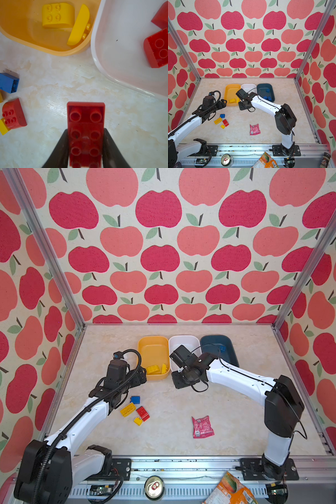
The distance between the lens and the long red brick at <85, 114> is 3.1 inches.
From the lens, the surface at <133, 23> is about 6.4 inches away.
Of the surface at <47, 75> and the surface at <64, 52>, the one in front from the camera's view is the surface at <64, 52>.
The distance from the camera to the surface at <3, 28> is 5.5 inches.
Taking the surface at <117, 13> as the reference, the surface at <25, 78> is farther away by 2.1 inches.
